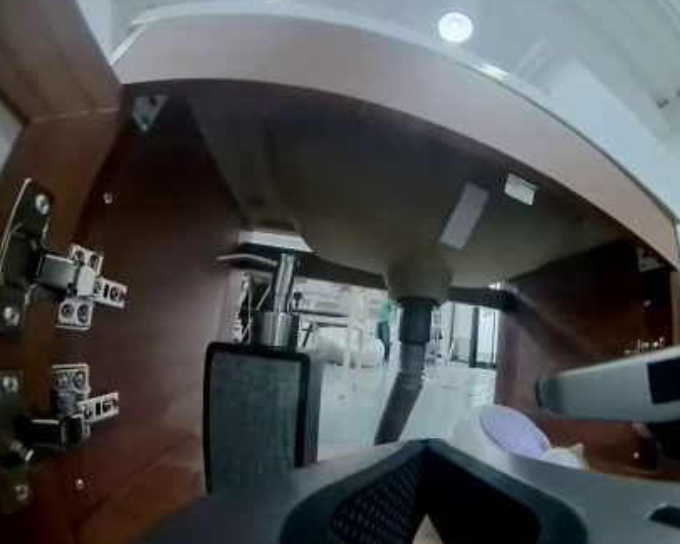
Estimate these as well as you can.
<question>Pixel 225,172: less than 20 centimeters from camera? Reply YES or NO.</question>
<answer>NO</answer>
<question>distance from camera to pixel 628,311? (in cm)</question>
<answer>19.8</answer>
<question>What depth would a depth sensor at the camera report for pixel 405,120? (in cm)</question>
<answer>13.0</answer>
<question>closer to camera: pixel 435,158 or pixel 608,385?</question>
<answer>pixel 608,385</answer>
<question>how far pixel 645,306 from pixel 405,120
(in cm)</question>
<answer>37.2</answer>
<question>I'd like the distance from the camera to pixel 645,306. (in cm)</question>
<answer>17.4</answer>
